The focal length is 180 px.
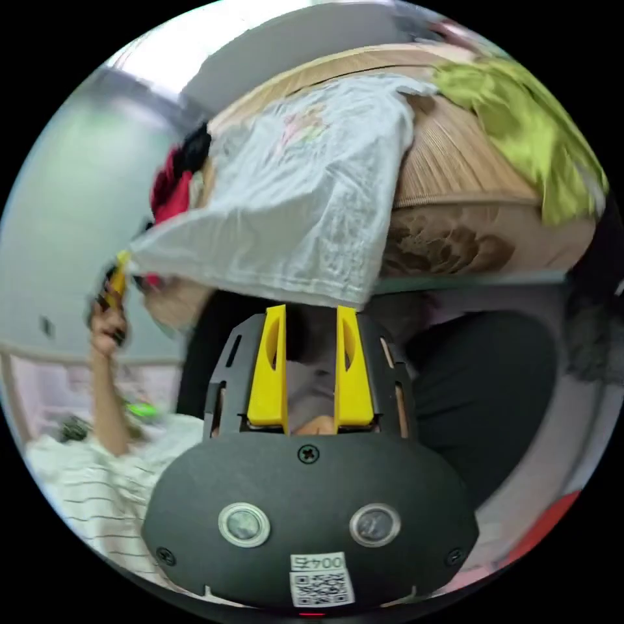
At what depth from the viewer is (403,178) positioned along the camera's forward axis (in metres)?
0.228

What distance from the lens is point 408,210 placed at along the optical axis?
0.782ft

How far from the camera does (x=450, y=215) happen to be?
0.213 m

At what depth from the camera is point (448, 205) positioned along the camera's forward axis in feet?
0.665
